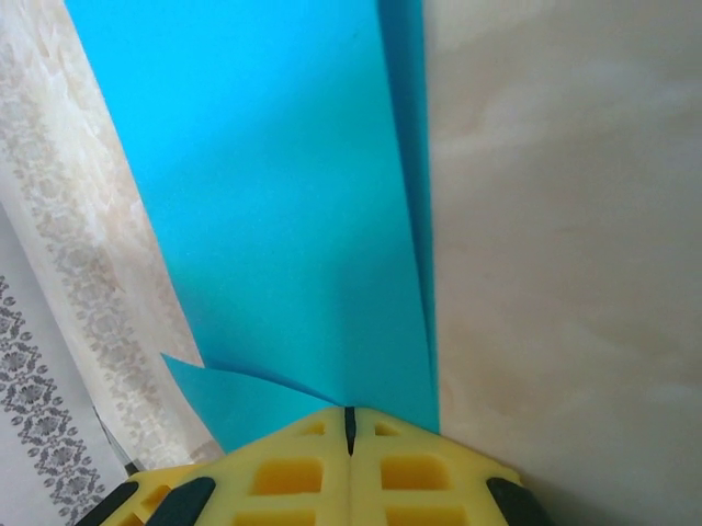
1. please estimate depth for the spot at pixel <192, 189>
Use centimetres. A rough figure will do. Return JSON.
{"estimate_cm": 11}
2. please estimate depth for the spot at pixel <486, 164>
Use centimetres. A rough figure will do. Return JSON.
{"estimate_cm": 5}
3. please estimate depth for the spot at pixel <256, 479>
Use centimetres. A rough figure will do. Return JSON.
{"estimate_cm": 7}
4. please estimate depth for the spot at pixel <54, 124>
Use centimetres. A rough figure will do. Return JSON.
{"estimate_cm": 21}
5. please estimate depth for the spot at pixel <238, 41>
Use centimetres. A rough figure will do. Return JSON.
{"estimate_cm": 7}
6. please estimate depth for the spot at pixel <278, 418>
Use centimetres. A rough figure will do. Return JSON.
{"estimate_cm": 12}
